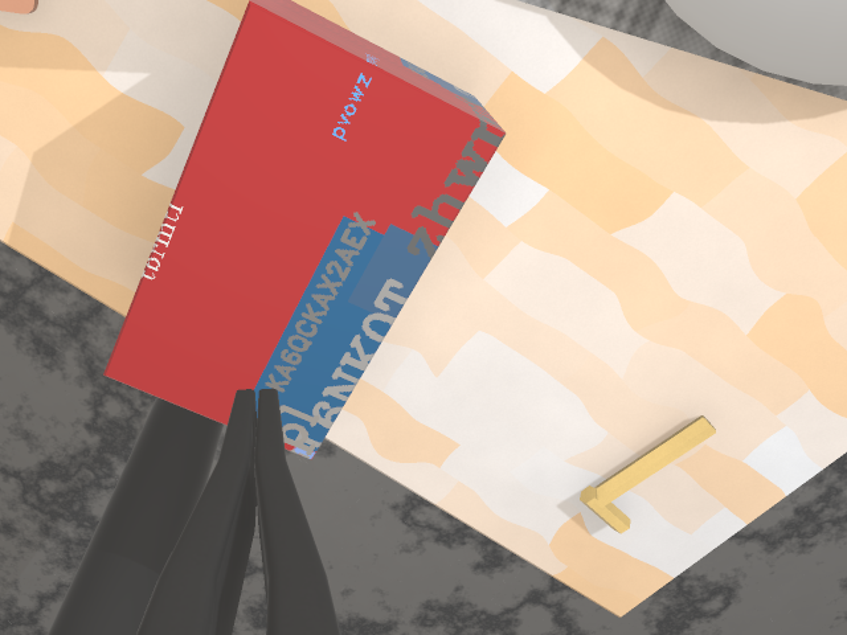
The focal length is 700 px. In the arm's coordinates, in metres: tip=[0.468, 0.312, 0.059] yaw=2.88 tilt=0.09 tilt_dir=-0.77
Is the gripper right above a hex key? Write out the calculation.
Hex key: pixel (642, 471)
Going straight down, the gripper lands at: (282, 313)
Error right in the image ~ 0.140 m
Error up in the image ~ -0.095 m
Image right, in the arm's axes = (cos(yaw), sin(yaw)) = (cos(2.88), sin(2.88)) = (-0.966, 0.259)
Image up, in the arm's axes = (-sin(yaw), cos(yaw)) = (-0.259, -0.966)
Move = error right * image right + error up * image up = 0.140 * (-0.966, 0.259) + (-0.095) * (-0.259, -0.966) = (-0.111, 0.128) m
Goal = tip + move = (0.468, 0.312) + (-0.111, 0.128) = (0.357, 0.440) m
Distance to move = sqrt((-0.111)**2 + 0.128**2) = 0.169 m
Lined up (within 0.02 m)? 0.169 >= 0.02, so no
